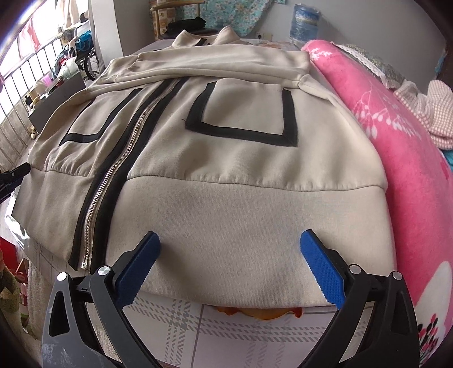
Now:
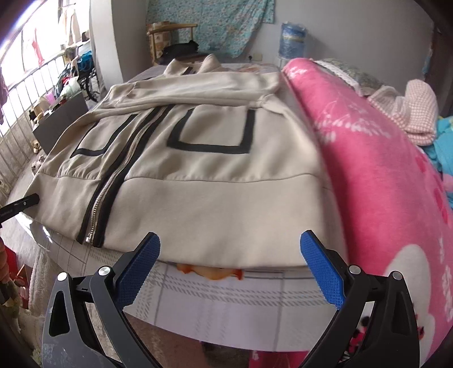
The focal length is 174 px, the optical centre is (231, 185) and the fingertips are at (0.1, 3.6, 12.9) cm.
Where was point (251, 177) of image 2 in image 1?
[310, 184]
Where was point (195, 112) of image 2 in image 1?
[219, 86]
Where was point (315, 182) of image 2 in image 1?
[383, 196]
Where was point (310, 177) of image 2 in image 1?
[378, 190]
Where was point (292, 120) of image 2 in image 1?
[341, 109]
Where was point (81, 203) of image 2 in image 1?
[71, 211]
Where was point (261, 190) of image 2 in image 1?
[324, 204]
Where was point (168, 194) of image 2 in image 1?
[195, 202]
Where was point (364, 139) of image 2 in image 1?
[406, 140]
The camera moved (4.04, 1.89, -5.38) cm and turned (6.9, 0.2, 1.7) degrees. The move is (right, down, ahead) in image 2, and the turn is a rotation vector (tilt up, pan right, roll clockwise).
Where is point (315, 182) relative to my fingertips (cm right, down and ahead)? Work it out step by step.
Match in image 1: (383, 196)
Lens distortion: too large to triangulate
Depth by eye ≈ 15.9 cm
Right of the camera ≈ 8.4 cm
Down from the camera ≈ -0.4 cm
Offset = (right, down, depth) - fingertips = (8.4, -0.4, 15.9) - (0.1, 3.6, 12.9) = (8.3, -4.0, 3.0) cm
If I closed now, would that point be between the fingertips? no
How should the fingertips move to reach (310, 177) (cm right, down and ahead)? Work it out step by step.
Match in image 1: (378, 190)
Lens distortion: too large to triangulate
Depth by eye ≈ 16.1 cm
Right of the camera ≈ 7.9 cm
Down from the camera ≈ -0.8 cm
Offset = (right, down, depth) - fingertips = (7.9, -0.8, 16.1) - (0.1, 3.6, 12.9) = (7.8, -4.4, 3.2) cm
If I closed now, would that point be between the fingertips? no
